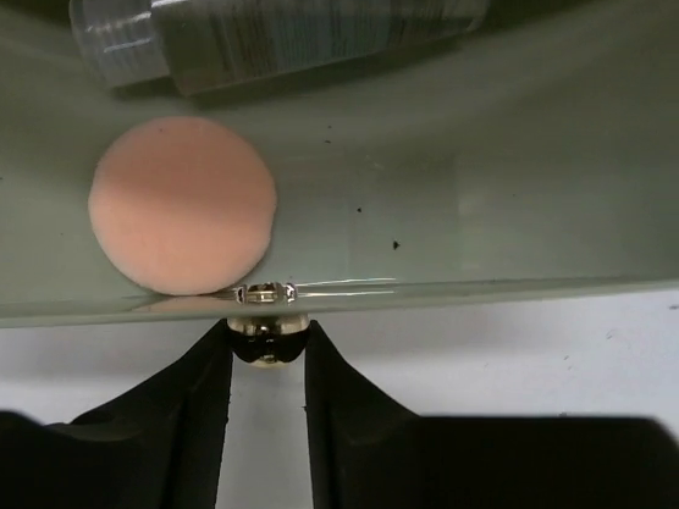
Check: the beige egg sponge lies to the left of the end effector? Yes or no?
yes
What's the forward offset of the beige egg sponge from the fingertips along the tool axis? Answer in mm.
39
